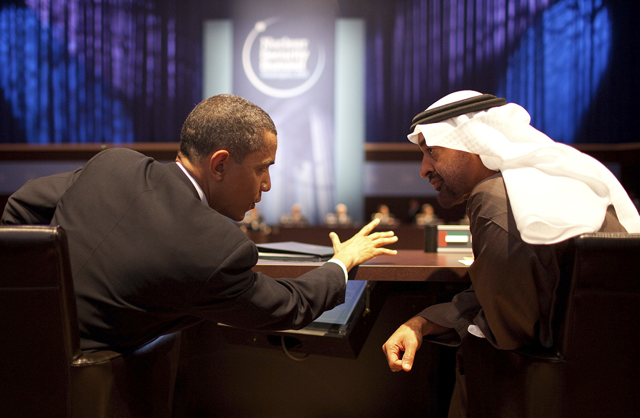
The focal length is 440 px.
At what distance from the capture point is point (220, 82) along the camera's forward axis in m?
8.87

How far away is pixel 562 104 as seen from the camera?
8492mm

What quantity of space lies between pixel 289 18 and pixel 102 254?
874 cm

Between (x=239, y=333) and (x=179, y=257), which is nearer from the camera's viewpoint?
(x=179, y=257)

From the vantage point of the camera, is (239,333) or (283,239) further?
(283,239)

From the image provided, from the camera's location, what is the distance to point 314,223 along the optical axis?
884 centimetres

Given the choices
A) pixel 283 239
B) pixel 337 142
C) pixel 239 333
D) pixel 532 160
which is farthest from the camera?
pixel 337 142

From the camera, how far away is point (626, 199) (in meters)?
1.11

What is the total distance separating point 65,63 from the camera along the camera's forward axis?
9.24 m

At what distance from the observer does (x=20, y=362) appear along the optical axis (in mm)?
820

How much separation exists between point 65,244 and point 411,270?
2.73 feet

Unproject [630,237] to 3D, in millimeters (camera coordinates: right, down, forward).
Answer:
(590, 54, 828)

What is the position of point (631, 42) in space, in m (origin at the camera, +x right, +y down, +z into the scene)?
(5.85, -3.13, 8.19)

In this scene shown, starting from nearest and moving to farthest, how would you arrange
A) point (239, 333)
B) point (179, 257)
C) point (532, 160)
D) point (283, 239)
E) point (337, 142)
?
1. point (179, 257)
2. point (532, 160)
3. point (239, 333)
4. point (283, 239)
5. point (337, 142)

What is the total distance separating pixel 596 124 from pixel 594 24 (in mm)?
1907

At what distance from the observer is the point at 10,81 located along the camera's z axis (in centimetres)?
922

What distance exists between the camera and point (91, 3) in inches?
367

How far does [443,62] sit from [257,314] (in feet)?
29.6

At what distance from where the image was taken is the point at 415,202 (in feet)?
29.9

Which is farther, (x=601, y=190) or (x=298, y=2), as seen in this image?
(x=298, y=2)

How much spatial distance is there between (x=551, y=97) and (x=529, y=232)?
903 cm

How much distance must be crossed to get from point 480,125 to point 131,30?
32.5ft

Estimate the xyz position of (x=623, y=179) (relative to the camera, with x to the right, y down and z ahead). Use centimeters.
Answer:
(529, -52, 760)
